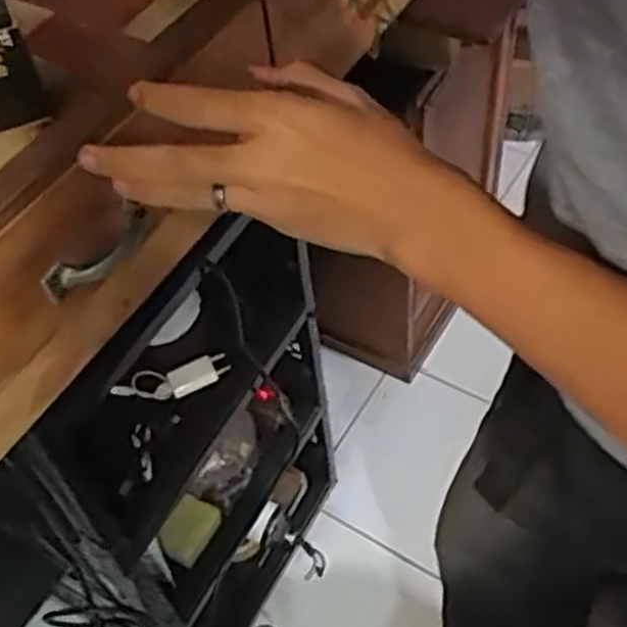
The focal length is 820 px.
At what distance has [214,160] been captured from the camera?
14.51 inches

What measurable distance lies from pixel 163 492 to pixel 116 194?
412 mm

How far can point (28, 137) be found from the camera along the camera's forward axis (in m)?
0.41

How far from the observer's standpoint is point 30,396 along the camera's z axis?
1.406 ft

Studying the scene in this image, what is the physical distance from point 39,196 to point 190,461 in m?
0.45

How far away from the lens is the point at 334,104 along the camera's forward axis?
1.249 ft

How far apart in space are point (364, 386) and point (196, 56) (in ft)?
3.25

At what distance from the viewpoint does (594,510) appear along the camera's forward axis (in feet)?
1.52

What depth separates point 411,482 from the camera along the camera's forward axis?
132.7 centimetres

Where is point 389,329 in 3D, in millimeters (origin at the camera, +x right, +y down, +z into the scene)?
(113, 21, 1228)

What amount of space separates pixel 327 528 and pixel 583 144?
3.180 feet

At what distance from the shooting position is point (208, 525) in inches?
38.30

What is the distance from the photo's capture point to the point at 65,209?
1.307ft

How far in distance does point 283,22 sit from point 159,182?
162 millimetres

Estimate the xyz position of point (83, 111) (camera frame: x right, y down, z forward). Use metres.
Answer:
(-0.117, -0.103, 0.409)

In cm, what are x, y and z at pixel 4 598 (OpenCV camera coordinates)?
(-36.1, 33.1, 98.0)

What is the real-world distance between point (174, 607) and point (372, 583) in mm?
347

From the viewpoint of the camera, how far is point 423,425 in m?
1.37
